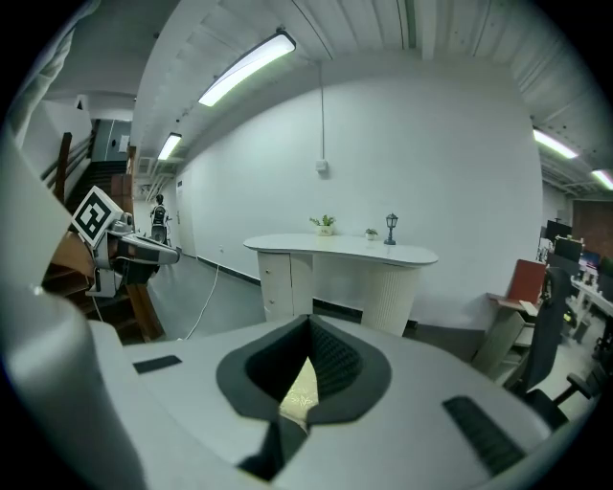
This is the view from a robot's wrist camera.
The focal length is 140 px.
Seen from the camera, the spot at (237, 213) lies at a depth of 186 centimetres.
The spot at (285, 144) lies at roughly 136 centimetres from the camera.
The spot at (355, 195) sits 115 centimetres from the camera.
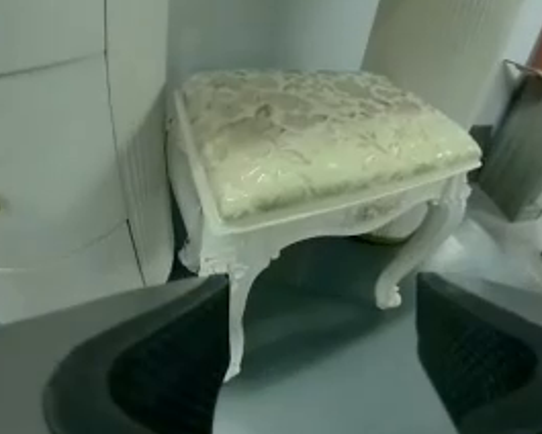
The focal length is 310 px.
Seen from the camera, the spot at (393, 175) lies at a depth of 30 centimetres.
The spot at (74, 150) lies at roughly 30 centimetres from the camera.
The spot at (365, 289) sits 71 centimetres from the camera.
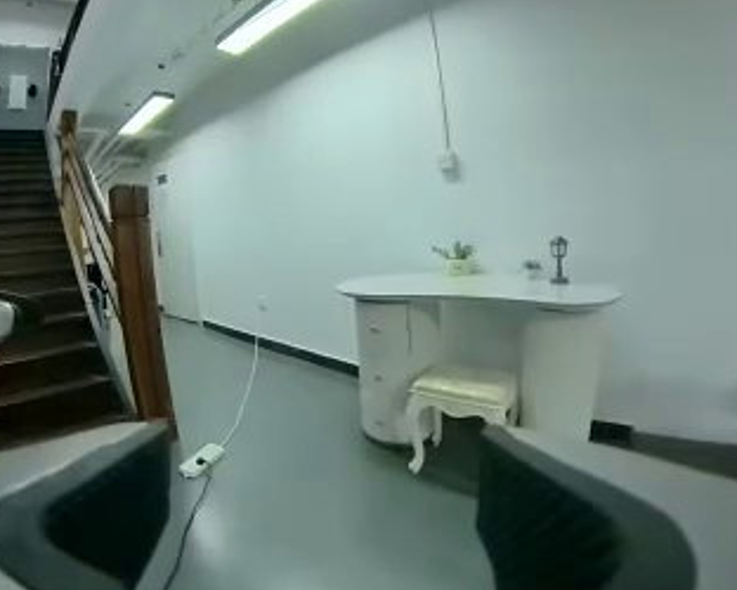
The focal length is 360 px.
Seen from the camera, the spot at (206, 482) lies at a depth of 146 centimetres.
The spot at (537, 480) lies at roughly 7 centimetres from the camera.
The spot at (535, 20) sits 143 centimetres from the camera.
